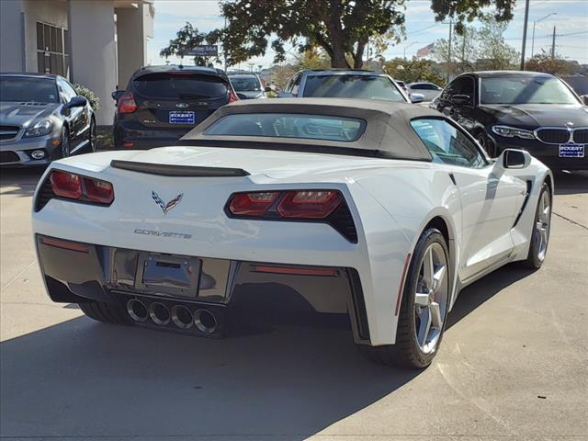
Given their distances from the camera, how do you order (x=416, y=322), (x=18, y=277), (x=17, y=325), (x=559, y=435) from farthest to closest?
1. (x=18, y=277)
2. (x=17, y=325)
3. (x=416, y=322)
4. (x=559, y=435)

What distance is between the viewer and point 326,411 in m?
3.59

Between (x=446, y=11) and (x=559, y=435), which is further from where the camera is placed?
(x=446, y=11)

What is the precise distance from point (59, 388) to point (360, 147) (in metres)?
1.99

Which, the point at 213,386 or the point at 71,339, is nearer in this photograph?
the point at 213,386

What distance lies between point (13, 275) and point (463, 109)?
7850 mm

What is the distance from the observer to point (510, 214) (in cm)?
529

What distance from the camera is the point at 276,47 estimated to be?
869 inches

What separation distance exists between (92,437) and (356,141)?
207 cm

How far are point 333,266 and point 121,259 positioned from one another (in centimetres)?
101

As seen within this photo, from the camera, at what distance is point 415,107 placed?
16.0 ft

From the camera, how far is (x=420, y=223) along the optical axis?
373 cm

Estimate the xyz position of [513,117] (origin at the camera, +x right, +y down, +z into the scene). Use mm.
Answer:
(2981, -1406, 10641)

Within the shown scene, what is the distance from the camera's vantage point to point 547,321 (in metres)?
4.86

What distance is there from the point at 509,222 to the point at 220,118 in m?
2.07

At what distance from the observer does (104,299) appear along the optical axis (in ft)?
12.4

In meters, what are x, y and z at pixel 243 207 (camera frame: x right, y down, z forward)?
(-0.22, -0.06, 3.43)

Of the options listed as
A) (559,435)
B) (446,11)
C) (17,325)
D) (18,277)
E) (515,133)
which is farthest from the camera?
(446,11)

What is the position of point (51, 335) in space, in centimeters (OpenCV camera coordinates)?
(-144, 68, 464)

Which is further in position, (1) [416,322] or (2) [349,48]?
(2) [349,48]

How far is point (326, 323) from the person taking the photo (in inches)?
139

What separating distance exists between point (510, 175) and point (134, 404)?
301 centimetres

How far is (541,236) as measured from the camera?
6.04 metres
